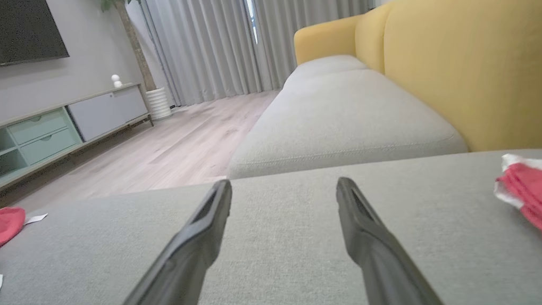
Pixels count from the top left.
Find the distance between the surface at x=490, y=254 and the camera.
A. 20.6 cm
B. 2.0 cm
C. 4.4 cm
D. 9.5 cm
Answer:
A. 20.6 cm
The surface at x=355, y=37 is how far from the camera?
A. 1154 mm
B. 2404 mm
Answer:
B. 2404 mm
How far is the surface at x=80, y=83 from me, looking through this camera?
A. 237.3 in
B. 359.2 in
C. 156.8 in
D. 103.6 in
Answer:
D. 103.6 in
